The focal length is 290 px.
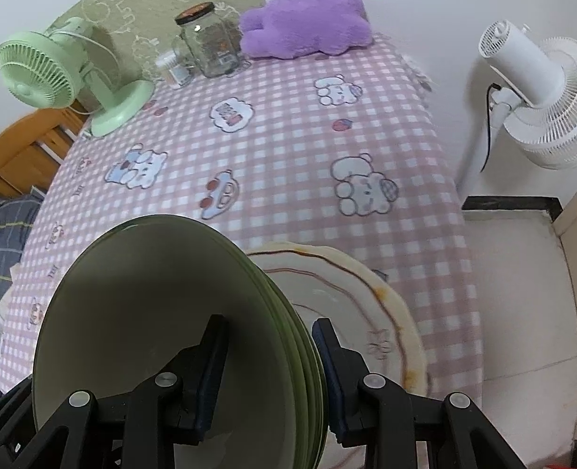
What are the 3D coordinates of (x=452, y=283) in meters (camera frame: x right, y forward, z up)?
(0.142, 0.219, -0.040)

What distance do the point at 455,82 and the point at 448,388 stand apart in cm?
65.2

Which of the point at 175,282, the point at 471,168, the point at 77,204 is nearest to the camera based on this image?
the point at 175,282

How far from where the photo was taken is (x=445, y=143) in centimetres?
71.1

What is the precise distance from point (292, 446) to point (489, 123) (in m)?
0.62

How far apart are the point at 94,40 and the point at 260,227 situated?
619 mm

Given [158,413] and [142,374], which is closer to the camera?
[158,413]

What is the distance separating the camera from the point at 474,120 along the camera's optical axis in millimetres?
619

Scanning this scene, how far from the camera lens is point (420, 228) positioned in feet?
0.82

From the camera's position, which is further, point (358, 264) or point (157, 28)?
point (157, 28)

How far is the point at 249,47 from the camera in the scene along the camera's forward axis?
43.6 cm

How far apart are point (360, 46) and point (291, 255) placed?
43.0 centimetres

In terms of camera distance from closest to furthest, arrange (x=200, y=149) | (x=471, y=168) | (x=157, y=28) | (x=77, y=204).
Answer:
(x=200, y=149) → (x=77, y=204) → (x=157, y=28) → (x=471, y=168)

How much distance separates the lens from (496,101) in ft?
1.31

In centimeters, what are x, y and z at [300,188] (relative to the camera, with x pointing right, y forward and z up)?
(1.3, 30.2, 4.8)

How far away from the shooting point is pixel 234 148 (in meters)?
0.36

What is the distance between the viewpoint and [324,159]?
1.031 feet

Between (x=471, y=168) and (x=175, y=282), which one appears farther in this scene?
(x=471, y=168)

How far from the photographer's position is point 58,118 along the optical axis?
579mm

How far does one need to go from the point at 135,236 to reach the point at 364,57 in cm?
46.4

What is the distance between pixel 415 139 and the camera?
0.30 meters

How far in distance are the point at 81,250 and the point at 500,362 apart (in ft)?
3.83

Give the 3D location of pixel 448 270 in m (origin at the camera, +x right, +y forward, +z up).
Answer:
(0.140, 0.226, -0.029)
